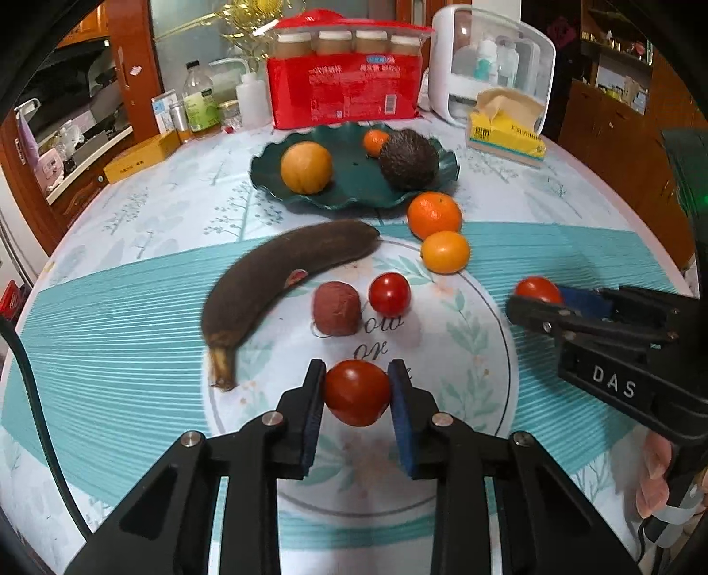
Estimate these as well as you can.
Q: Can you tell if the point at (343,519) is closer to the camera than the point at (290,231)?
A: Yes
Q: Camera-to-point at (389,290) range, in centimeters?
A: 15.9 centimetres
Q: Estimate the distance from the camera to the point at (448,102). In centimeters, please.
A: 40.5 centimetres
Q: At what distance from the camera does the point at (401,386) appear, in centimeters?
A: 9.7 centimetres
